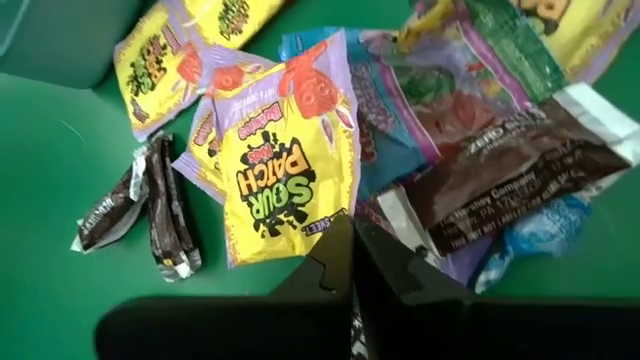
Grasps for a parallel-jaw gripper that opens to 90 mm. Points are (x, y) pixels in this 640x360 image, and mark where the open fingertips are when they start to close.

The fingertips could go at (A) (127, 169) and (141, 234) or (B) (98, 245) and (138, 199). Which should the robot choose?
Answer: A

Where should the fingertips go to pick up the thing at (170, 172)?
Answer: [[118, 168], [134, 266]]

